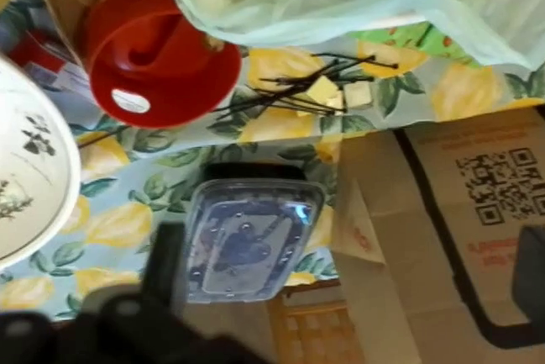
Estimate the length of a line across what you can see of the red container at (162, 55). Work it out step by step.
Actual size ≈ 13.0 cm
Opposite edges: (89, 6), (208, 112)
Size in the image = √((208 − 89)² + (112 − 6)²) = 159 px
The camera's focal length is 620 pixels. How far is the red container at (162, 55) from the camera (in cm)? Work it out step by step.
Depth = focal length × actual size / size in the image = 620 × 13.0 / 159 = 50.7 cm
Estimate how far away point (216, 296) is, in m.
0.747
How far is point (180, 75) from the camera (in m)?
0.557
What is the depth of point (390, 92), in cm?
63.0
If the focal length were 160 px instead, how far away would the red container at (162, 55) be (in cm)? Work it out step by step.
Depth = focal length × actual size / size in the image = 160 × 13.0 / 159 = 13.1 cm
